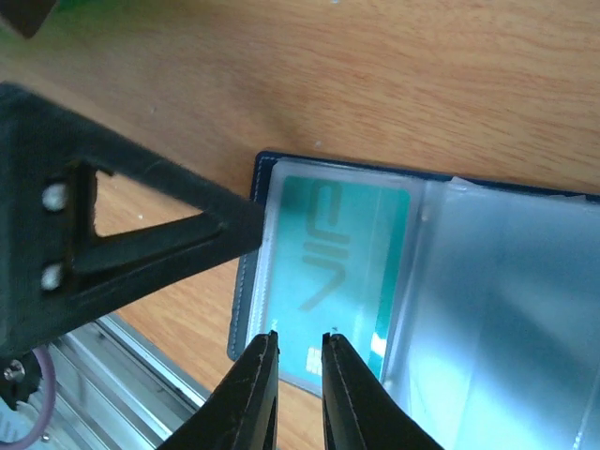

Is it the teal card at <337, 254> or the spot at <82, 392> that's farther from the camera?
Measured from the camera, the farther of the teal card at <337, 254> and the spot at <82, 392> is the spot at <82, 392>.
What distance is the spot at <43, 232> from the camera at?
Along the camera's viewing axis, the spot at <43, 232> is 9.3 cm out.
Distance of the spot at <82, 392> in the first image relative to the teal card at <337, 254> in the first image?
The vector from the teal card at <337, 254> in the first image to the spot at <82, 392> in the first image has a length of 21.4 cm.
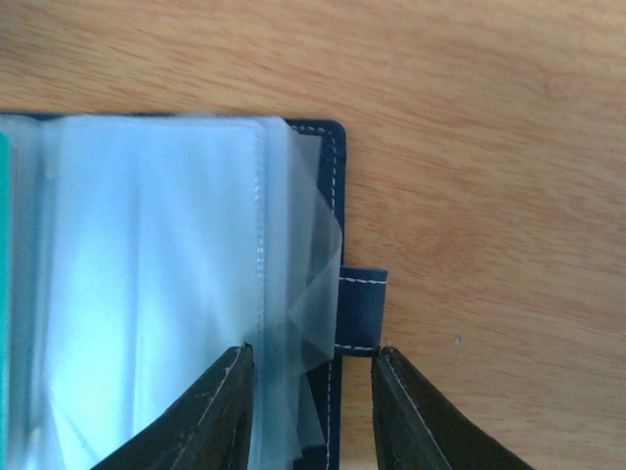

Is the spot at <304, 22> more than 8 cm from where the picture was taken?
Yes.
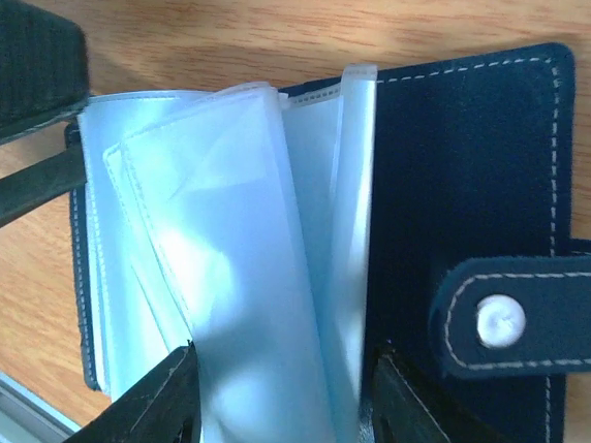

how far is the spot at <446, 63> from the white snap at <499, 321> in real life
The distance from the white snap at <499, 321> to the spot at <446, 63> is 5.6 cm.
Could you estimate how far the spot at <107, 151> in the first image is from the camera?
The spot at <107, 151> in the first image sits 9.6 cm from the camera.
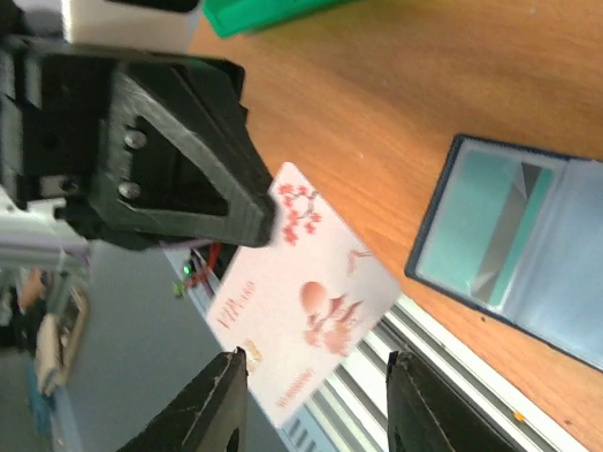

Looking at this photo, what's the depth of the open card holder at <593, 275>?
From where the picture was taken, the open card holder at <593, 275> is about 22.1 cm away.
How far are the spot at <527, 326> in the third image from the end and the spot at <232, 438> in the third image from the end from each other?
The distance from the spot at <527, 326> in the third image from the end to the spot at <232, 438> in the third image from the end is 8.6 cm.
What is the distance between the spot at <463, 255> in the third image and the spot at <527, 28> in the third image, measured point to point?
The spot at <463, 255> in the third image and the spot at <527, 28> in the third image are 5.2 cm apart.
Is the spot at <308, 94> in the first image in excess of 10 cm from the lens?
Yes.
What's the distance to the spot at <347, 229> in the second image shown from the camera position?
In camera coordinates, the spot at <347, 229> in the second image shown has a depth of 10.9 cm.
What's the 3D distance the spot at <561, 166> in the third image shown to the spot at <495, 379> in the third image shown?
Taking depth into account, the spot at <561, 166> in the third image shown and the spot at <495, 379> in the third image shown are 5.1 cm apart.
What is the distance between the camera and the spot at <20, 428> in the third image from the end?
The depth of the spot at <20, 428> in the third image from the end is 9.9 cm.
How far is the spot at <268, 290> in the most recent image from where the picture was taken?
The distance between the lens and the spot at <268, 290> in the most recent image is 15.6 cm.
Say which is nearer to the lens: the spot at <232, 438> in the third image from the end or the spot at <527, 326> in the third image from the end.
In the depth comparison of the spot at <232, 438> in the third image from the end and the spot at <527, 326> in the third image from the end, the closer one is the spot at <232, 438> in the third image from the end.
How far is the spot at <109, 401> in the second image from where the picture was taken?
The range from the camera to the spot at <109, 401> in the second image is 9.9 cm.
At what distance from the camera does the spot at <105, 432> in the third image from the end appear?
The spot at <105, 432> in the third image from the end lies at roughly 9.9 cm from the camera.
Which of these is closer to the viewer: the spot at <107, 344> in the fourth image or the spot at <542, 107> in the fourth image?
Looking at the spot at <107, 344> in the fourth image and the spot at <542, 107> in the fourth image, the camera sits closer to the spot at <542, 107> in the fourth image.
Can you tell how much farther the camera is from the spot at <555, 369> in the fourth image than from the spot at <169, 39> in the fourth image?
The front-to-back separation from the spot at <169, 39> in the fourth image back to the spot at <555, 369> in the fourth image is 4.8 cm.
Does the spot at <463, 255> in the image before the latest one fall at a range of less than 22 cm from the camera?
Yes.
